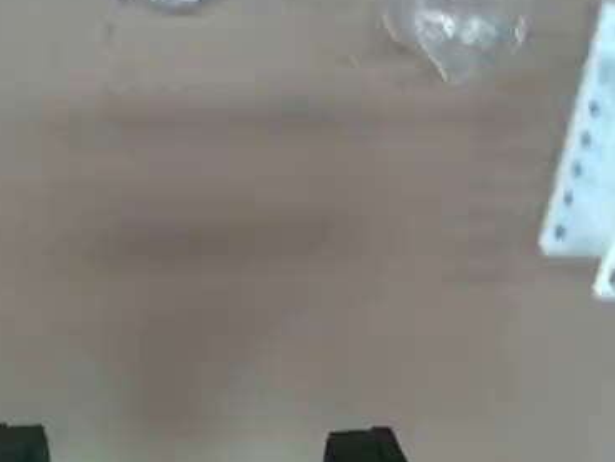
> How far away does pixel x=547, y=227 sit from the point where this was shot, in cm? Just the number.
62.1
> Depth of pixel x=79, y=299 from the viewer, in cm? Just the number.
57.0
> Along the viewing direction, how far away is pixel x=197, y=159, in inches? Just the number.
21.3
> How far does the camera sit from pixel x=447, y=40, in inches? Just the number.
21.3
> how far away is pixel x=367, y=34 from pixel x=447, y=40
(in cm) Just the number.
6.7
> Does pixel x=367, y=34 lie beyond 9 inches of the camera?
Yes
